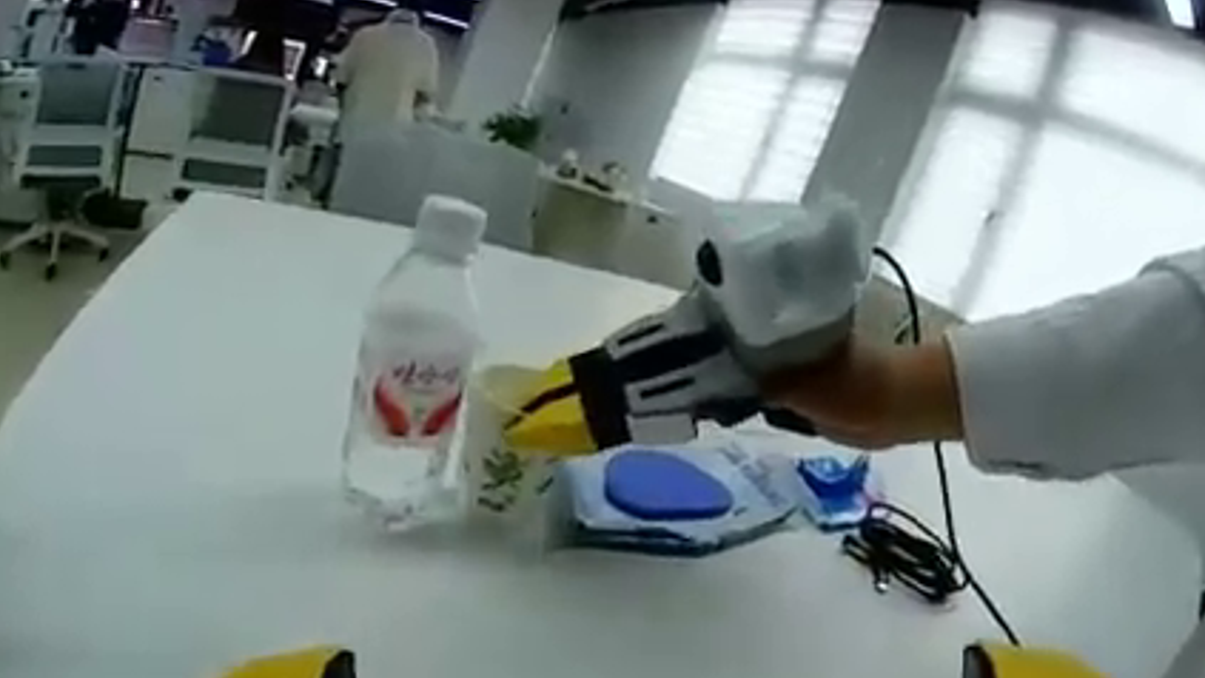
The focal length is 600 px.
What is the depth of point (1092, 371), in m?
0.25
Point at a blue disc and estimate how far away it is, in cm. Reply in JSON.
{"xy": [653, 485], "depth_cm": 44.0}
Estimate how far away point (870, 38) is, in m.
3.05
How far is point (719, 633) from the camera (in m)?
0.33
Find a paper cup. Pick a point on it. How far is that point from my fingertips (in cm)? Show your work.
Where the fingertips would meet: at (648, 625), depth ≈ 12.4 cm
Paper cup: at (508, 482), depth ≈ 32.2 cm
Ahead = object depth - fingertip depth = 32.2 - 12.4 = 19.8 cm
Right of the fingertips ≈ -8.1 cm
Down from the fingertips ≈ -0.1 cm
Distance = sqrt(ahead^2 + right^2 + down^2) = sqrt(19.8^2 + (-8.1)^2 + (-0.1)^2) = 21.4 cm
